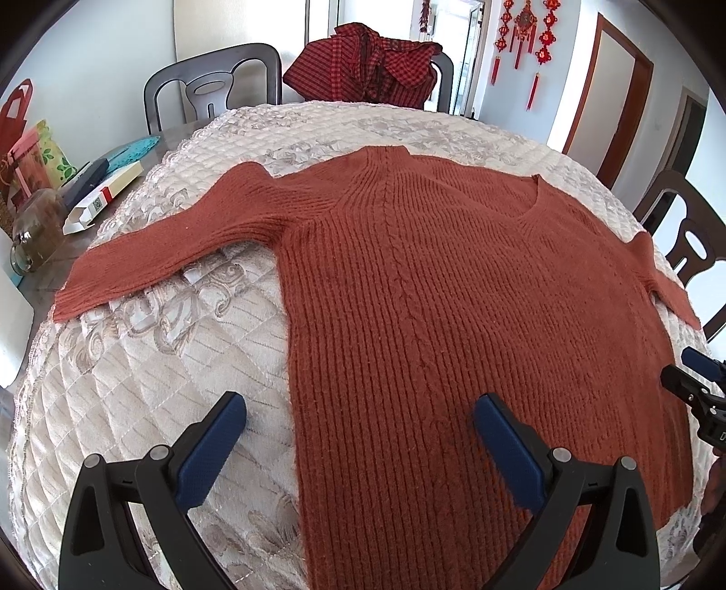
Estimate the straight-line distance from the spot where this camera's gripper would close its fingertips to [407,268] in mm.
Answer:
65

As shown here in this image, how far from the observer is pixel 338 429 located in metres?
0.097

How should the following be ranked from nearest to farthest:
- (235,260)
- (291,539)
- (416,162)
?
(291,539) → (235,260) → (416,162)

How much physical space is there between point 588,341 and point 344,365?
0.142 meters

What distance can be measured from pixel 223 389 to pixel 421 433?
84mm

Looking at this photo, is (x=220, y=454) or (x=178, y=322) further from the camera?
(x=178, y=322)

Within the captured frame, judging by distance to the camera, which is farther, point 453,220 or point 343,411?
point 453,220

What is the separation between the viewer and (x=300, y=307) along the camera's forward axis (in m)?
0.127

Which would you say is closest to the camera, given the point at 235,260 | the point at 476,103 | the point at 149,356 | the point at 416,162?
the point at 149,356

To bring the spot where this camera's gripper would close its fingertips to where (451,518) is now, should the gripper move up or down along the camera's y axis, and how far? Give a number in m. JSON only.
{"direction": "down", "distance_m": 0.040}

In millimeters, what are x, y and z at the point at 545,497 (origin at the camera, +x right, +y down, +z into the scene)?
(49, 48, 48)

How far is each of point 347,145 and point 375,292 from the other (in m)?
0.221

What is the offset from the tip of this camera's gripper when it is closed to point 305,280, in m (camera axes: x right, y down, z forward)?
(-0.026, -0.051, 0.006)

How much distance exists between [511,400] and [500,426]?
0.097ft

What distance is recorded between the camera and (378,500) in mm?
82

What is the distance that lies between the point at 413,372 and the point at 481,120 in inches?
132.12

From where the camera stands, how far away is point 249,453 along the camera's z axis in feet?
0.308

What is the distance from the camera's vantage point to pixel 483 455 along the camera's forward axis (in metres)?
0.090

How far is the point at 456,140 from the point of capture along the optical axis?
32.3 cm

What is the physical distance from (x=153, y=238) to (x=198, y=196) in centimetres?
6.6

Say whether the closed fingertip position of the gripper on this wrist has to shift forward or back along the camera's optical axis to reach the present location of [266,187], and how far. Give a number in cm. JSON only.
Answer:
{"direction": "forward", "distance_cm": 3.1}

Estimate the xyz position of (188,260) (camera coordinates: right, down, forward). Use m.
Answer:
(-0.097, -0.030, 0.137)

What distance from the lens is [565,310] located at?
0.447 ft

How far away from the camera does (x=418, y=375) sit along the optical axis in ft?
0.367

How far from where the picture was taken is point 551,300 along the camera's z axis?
0.140m

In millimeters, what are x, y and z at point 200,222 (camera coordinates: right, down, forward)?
(-103, -59, 156)

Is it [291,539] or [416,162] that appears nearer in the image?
[291,539]
